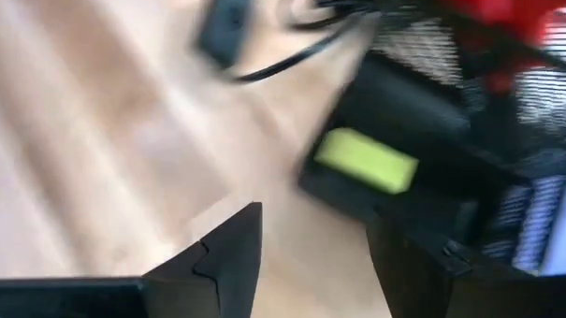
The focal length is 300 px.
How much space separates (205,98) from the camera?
0.191 meters

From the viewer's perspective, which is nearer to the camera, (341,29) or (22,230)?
(22,230)

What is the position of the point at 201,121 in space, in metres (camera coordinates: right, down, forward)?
(-0.049, -0.023, 0.187)

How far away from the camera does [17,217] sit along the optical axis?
16.8 cm

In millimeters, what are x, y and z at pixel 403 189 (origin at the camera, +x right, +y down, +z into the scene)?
(68, 17, 170)

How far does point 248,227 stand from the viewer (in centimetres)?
8.2

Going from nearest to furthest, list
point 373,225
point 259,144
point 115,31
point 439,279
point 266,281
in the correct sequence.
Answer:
point 439,279, point 373,225, point 266,281, point 259,144, point 115,31

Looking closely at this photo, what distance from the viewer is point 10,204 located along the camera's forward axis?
17.0cm

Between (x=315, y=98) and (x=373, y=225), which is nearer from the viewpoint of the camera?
(x=373, y=225)

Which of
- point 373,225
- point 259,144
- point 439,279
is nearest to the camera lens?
point 439,279

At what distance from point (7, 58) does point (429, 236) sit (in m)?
0.258

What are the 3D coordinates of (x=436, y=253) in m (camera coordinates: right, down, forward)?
(0.034, 0.021, 0.066)

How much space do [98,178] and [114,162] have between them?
0.012 meters

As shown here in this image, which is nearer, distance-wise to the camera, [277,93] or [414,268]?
[414,268]

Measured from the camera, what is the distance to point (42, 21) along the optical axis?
20.5cm

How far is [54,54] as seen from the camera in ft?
0.650

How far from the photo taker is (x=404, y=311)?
0.078 metres

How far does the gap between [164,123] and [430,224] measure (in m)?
0.166

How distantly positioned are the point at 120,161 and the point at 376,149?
0.147 meters

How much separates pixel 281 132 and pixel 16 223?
15.4 cm

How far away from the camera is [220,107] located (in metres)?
0.190

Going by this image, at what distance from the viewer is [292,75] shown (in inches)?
7.77

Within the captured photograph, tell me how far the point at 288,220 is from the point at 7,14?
0.230m
